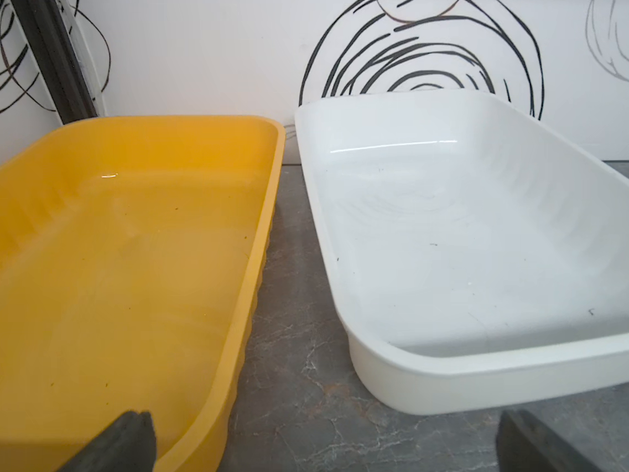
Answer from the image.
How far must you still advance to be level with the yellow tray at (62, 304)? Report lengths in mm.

172 millimeters

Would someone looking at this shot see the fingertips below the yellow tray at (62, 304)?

yes

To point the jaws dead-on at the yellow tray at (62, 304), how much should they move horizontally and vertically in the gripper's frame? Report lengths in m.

left by 0.207 meters, down by 0.106 meters

